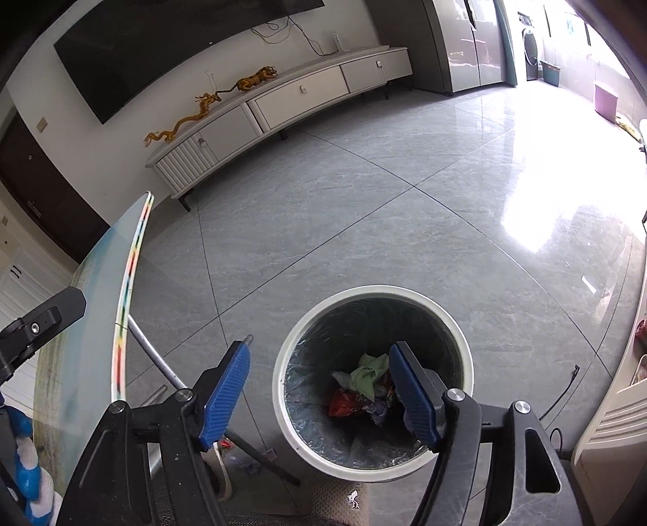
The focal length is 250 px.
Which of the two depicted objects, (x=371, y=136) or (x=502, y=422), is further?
(x=371, y=136)

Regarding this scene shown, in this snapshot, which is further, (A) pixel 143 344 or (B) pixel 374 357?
(B) pixel 374 357

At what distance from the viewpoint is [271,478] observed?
1.400ft

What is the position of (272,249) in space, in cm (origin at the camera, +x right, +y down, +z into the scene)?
(-16.1, -11.0, 83.7)

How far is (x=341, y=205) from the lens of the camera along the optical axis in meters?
0.846

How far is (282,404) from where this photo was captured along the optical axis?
0.285 m

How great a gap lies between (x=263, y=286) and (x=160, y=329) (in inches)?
19.43

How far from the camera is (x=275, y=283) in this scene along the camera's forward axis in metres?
0.751

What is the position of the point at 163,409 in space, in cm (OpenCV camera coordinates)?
(-5.2, 4.2, 6.3)

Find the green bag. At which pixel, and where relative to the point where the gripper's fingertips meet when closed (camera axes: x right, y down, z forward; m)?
(365, 374), offset (0.077, 0.120, 0.266)

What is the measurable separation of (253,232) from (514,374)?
37.53 inches

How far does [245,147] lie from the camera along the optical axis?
47.73 inches

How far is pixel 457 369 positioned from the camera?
24.3 centimetres

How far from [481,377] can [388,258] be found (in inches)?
15.56

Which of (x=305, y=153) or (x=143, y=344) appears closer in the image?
(x=143, y=344)

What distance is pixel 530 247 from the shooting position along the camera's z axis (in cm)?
52.3

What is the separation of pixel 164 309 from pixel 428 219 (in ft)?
3.413

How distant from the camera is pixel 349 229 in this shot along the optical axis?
0.772 m
